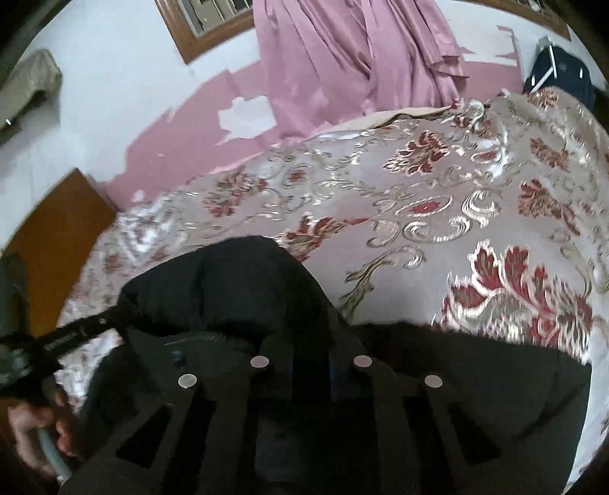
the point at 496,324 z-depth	0.125 meters
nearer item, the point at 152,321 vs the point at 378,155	The point at 152,321
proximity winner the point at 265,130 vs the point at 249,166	The point at 249,166
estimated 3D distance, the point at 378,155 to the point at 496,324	0.409 meters
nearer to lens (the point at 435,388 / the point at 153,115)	The point at 435,388
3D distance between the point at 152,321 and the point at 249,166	0.482 meters
